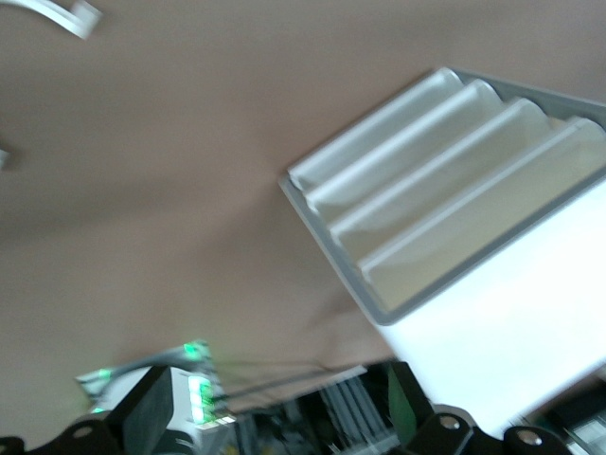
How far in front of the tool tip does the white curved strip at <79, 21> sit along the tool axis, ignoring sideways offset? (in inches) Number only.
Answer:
7.3
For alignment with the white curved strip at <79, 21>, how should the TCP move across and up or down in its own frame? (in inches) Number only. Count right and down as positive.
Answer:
(-7.7, -9.3)
